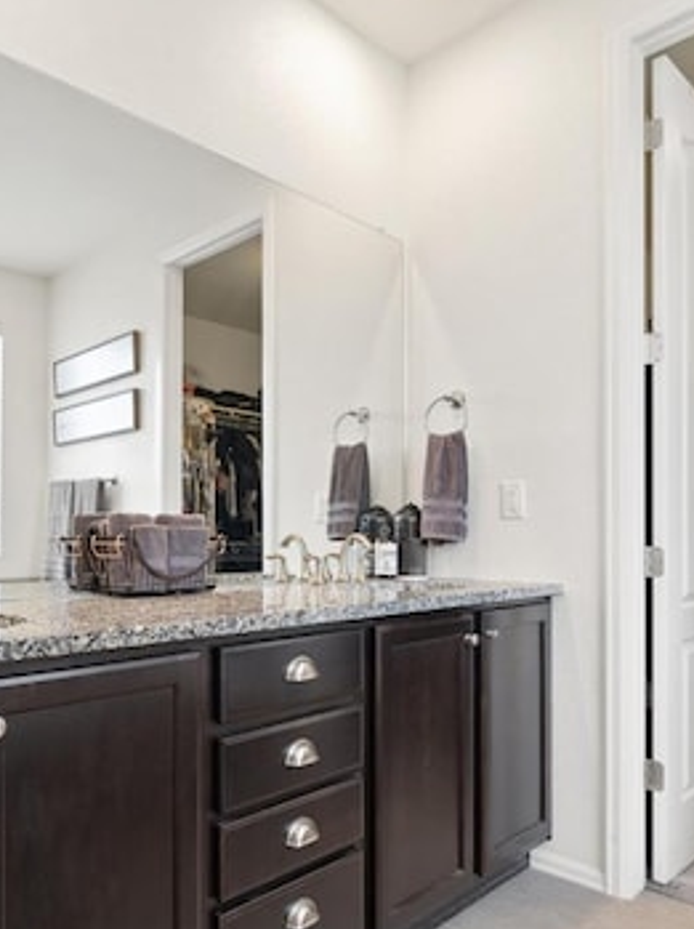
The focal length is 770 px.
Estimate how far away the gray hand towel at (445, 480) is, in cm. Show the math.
Edge pixels: (445, 432), (445, 544)
Actual size ≈ 37.1 cm
Size in pixels = 544 − 432 = 112 px
Distance = focal length × actual size / size in pixels = 770 × 37.1 / 112 = 255.1 cm
